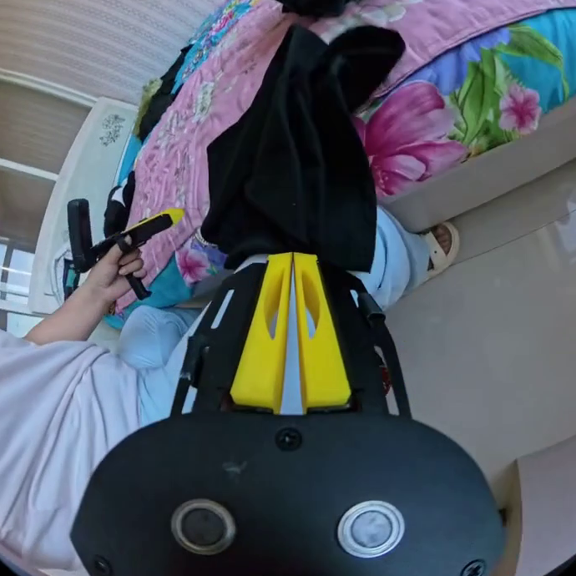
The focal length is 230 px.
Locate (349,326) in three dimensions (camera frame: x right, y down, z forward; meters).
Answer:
(0.022, 0.014, 0.082)

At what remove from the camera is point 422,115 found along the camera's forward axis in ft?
0.617

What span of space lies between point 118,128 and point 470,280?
258.2 centimetres

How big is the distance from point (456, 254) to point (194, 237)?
69.3 cm

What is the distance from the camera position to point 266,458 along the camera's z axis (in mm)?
45

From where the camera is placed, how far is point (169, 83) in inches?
36.77

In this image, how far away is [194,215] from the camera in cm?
43.7

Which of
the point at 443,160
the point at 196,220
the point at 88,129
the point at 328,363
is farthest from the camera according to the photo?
the point at 88,129

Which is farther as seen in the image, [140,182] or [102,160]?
[102,160]

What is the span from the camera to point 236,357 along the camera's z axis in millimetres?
73

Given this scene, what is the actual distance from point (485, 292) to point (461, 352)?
18.7 cm

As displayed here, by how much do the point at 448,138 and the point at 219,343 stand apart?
29.9 cm

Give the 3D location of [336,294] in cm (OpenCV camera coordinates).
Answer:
(2.0, 0.3, 9.5)

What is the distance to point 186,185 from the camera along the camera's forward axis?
1.608 feet

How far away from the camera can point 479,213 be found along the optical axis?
0.536 meters

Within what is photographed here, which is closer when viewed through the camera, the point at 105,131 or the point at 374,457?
the point at 374,457

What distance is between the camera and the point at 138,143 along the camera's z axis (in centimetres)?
122.0

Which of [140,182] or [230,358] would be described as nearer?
[230,358]

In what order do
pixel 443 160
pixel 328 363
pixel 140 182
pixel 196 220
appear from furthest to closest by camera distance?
pixel 140 182
pixel 196 220
pixel 443 160
pixel 328 363

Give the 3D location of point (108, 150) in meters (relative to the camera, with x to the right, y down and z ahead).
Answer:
(-1.484, -1.070, 1.368)

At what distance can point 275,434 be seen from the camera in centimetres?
5.0

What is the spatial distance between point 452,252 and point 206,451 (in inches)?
29.04
